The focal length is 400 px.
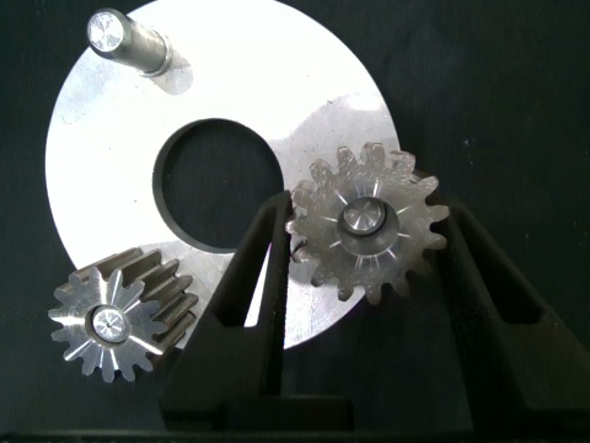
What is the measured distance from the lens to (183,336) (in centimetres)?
16.1

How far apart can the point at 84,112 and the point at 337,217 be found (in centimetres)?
11.0

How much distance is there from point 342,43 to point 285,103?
0.028 meters

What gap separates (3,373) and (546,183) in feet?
0.804

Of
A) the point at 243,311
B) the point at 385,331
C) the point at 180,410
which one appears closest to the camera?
the point at 180,410

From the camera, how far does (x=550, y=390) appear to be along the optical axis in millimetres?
62

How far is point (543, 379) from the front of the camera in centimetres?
6.3

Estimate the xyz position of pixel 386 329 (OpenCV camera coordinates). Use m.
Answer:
(0.037, 0.043, 0.158)

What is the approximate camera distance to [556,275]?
14.4 cm

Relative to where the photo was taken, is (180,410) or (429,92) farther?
(429,92)

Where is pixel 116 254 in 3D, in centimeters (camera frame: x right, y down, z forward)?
(-6.5, 1.2, 14.9)

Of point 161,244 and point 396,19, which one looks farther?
point 161,244

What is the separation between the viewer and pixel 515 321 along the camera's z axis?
81mm

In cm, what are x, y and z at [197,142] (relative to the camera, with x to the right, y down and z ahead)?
(-3.7, -3.1, 15.7)

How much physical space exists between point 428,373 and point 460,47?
125mm

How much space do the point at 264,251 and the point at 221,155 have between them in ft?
0.222

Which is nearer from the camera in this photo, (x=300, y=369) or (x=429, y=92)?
(x=429, y=92)

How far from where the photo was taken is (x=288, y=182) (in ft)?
0.481

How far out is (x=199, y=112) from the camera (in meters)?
0.148

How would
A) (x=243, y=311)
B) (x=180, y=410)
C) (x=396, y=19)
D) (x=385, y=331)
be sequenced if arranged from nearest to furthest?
(x=180, y=410)
(x=243, y=311)
(x=396, y=19)
(x=385, y=331)

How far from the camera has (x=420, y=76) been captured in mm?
140

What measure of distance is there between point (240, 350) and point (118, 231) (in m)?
0.108

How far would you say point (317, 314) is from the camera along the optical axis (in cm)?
15.5
